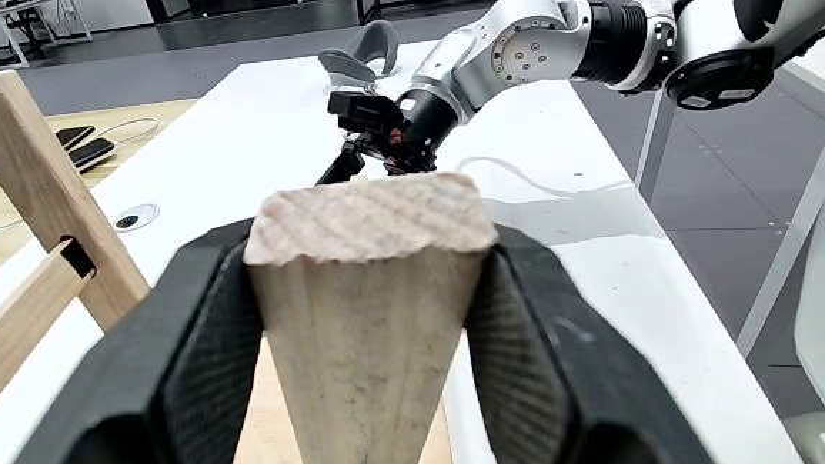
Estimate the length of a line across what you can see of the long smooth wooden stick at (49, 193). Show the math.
Physical span: about 2.7 cm
Opposite edges: (20, 212), (78, 175)
Span in the image = sqrt((78 - 20)^2 + (212 - 175)^2) = 69 px
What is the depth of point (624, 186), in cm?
43.9
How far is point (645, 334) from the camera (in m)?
0.30
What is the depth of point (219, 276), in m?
0.07
